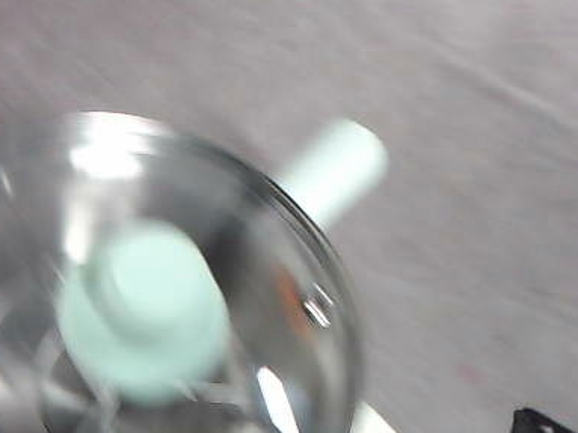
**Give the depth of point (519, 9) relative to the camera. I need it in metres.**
0.629 m.

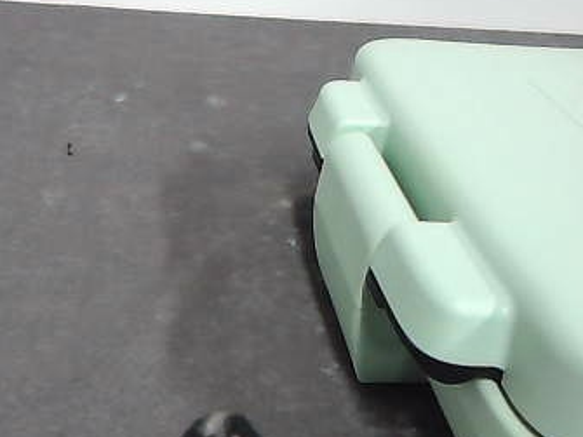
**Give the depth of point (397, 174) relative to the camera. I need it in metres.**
0.313 m.

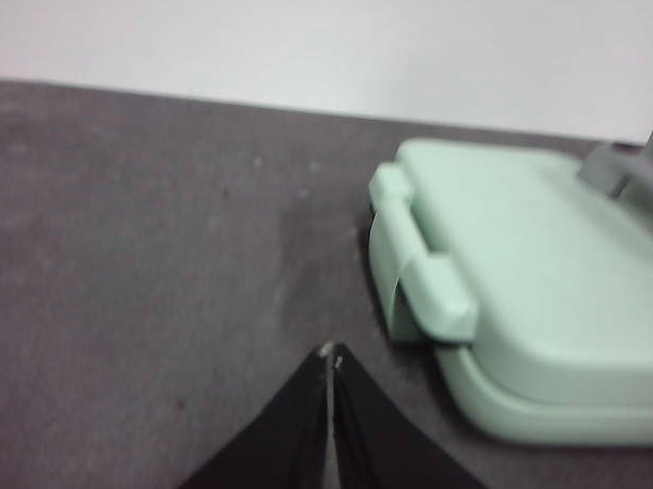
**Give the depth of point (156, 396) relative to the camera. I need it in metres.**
0.266 m.

